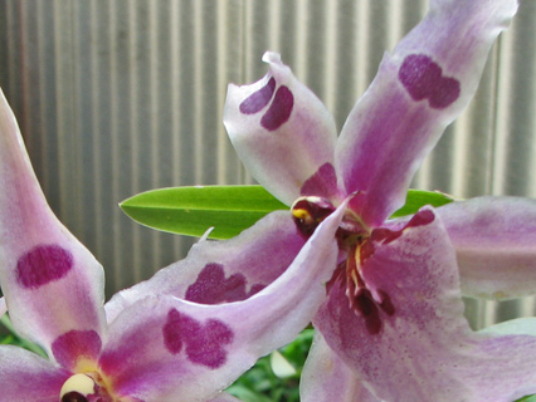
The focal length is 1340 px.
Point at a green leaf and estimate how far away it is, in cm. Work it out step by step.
Pixel: (227, 207)
Edge pixels: (123, 210), (451, 200)
Size in pixels = sqrt((451 - 123)^2 + (210 - 200)^2) = 328 px
True size ≈ 7.2 cm
Depth = focal length * true size / size in pixels = 1340 * 7.2 / 328 = 29.4 cm
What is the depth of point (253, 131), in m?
0.225
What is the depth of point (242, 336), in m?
0.204
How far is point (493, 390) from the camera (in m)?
0.213
